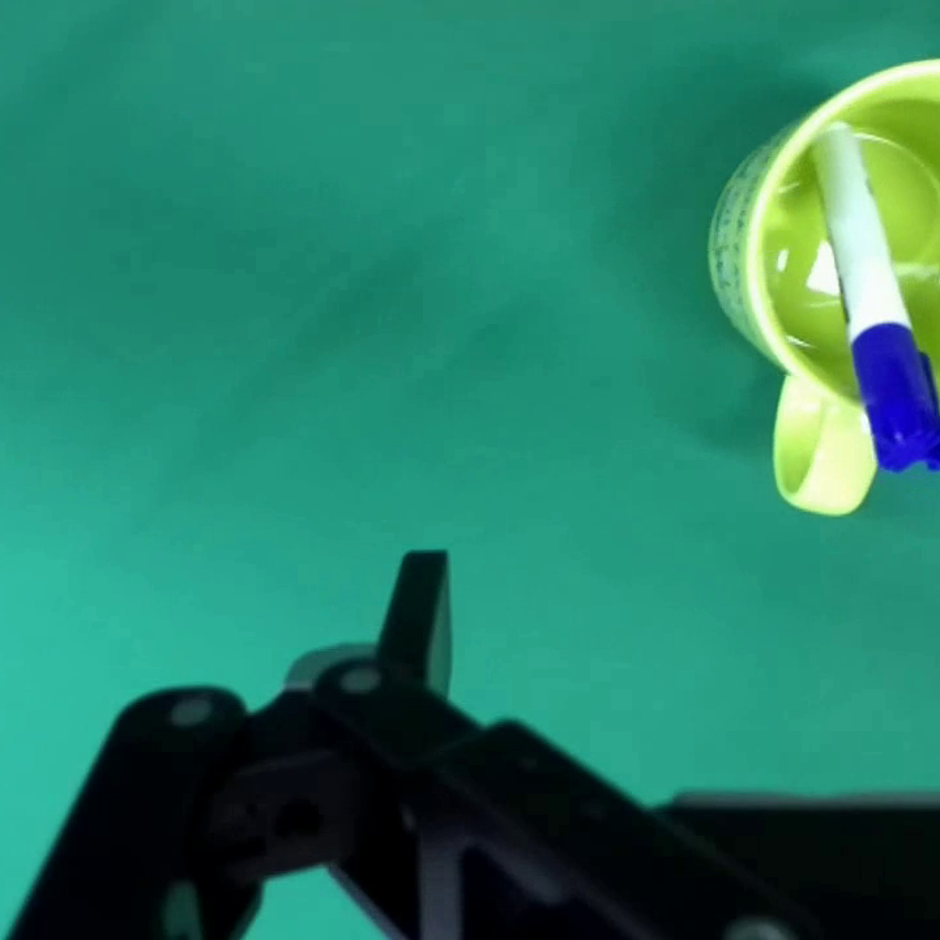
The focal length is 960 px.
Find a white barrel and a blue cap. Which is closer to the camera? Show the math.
White barrel: at (857, 229), depth ≈ 26.7 cm
Blue cap: at (900, 396), depth ≈ 22.8 cm
Depths: 22.8 < 26.7
Closer to the camera: blue cap
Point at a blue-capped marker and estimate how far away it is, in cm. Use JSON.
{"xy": [872, 294], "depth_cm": 25.0}
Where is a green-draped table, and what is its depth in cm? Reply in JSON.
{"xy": [697, 673], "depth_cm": 36.8}
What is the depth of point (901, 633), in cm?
36.0
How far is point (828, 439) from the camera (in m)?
0.265
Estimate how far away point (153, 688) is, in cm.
37.9
